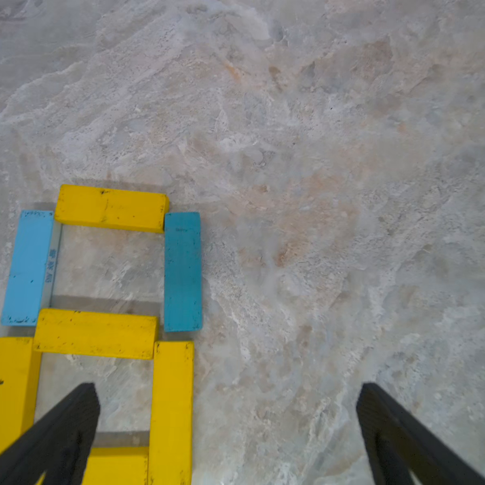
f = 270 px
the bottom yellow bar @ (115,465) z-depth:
7.6 in
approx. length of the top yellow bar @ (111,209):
3.6 in
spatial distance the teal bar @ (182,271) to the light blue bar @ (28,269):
4.8 in
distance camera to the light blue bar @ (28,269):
8.6 in
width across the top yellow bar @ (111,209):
1.3 in
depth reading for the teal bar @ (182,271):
8.7 in
